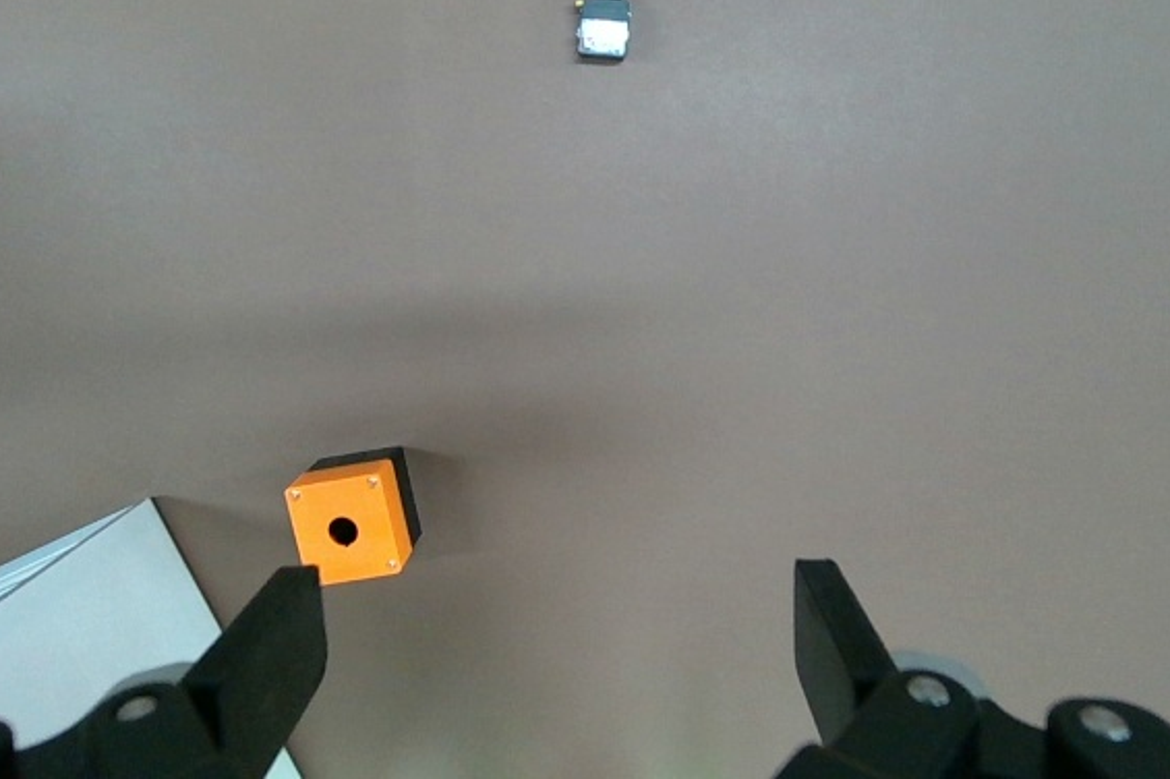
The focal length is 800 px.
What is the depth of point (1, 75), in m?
0.60
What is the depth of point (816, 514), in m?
0.64
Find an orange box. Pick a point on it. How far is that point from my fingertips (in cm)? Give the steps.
Where the fingertips would meet: at (558, 577), depth ≈ 16.4 cm
Orange box: at (351, 504), depth ≈ 57.9 cm
Forward = object depth − fingertip depth = 57.9 − 16.4 = 41.5 cm
Right of the fingertips ≈ -17.8 cm
Down from the fingertips ≈ 9.9 cm
Distance = √(forward² + right² + down²) = √(41.5² + (-17.8)² + 9.9²) = 46.2 cm
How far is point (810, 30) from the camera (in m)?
0.59
